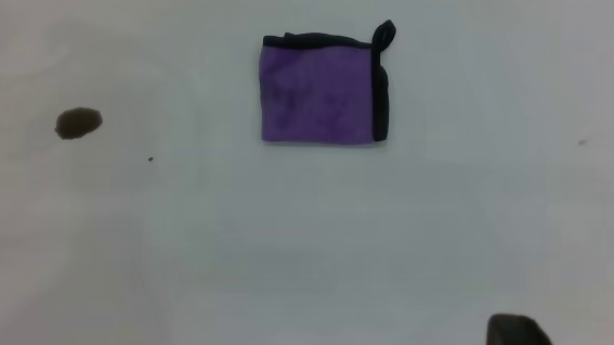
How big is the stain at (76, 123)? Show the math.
Real size ~ 4.2 cm
Edge pixels: (55, 129), (101, 116)
Apparent size = sqrt((101 - 55)**2 + (129 - 116)**2) = 48 px
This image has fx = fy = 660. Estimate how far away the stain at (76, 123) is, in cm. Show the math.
Depth = focal length * real size / apparent size = 660 * 4.2 / 48 = 57.8 cm
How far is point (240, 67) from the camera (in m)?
0.627
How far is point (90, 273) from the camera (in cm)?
52.7
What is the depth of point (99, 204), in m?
0.560
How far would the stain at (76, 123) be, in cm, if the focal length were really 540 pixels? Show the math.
Depth = focal length * real size / apparent size = 540 * 4.2 / 48 = 47.2 cm
